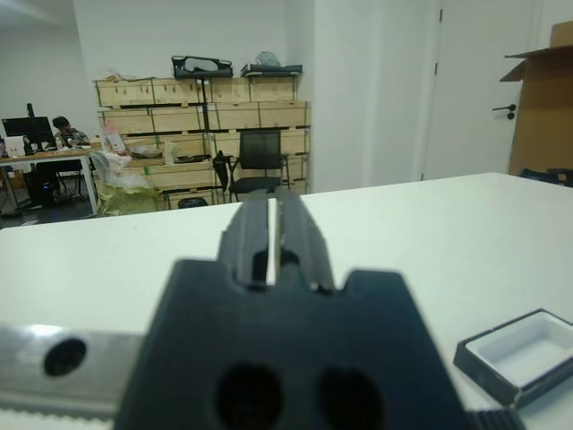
Determine whether point (111, 319) is located at a distance greater than 0.4 m from the camera.
no
Along the viewing direction, how far away is the box near (524, 354)?
approx. 0.20 m
ok so point (21, 203) and point (483, 114), which one is further away from the camera in this shot
point (21, 203)
Say the depth of point (154, 134).
approx. 2.80 m
Less than 2 m between the lens and point (94, 83)?
no
What depth does the camera see point (33, 154) at?
approx. 2.85 m
